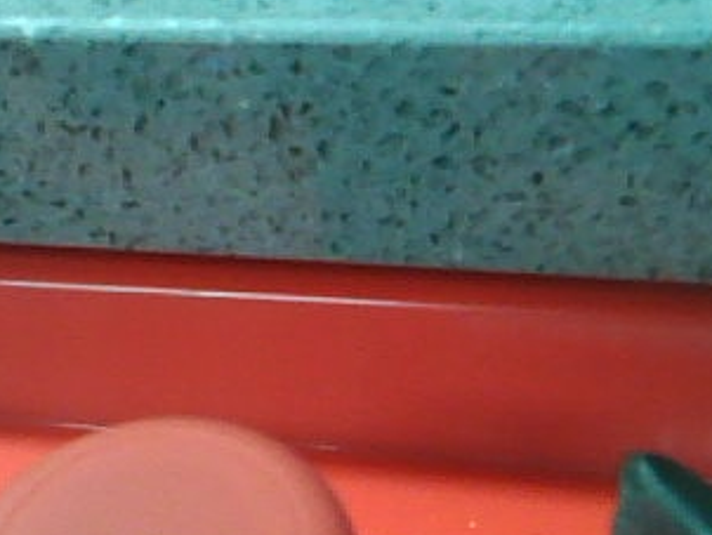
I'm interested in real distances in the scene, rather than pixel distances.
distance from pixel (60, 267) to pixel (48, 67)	0.048 metres.
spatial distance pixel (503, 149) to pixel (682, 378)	0.056 metres.
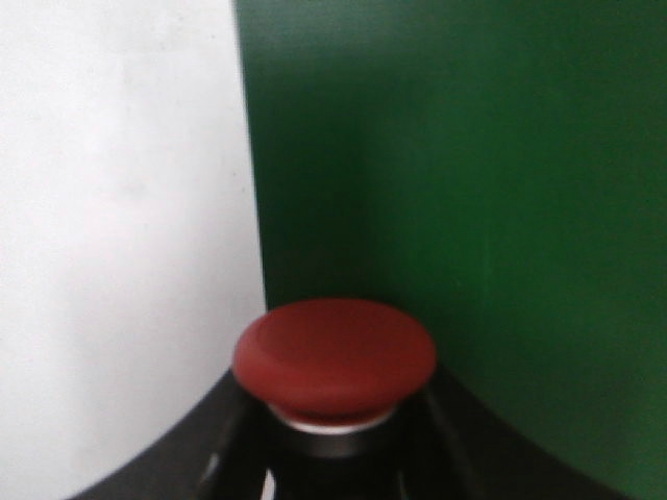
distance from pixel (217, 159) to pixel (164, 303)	0.057 metres.
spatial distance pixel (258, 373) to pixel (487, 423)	0.039 metres.
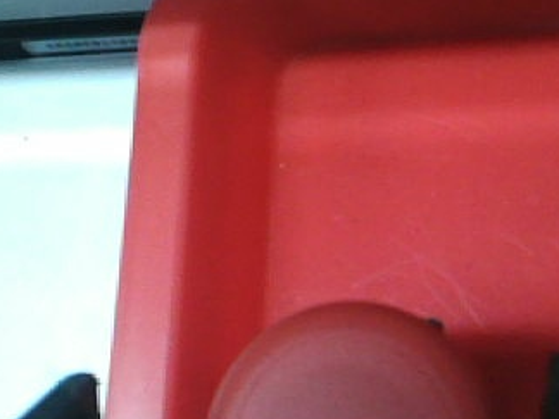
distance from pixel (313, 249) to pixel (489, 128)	0.049 metres.
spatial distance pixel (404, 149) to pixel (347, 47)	0.029 metres.
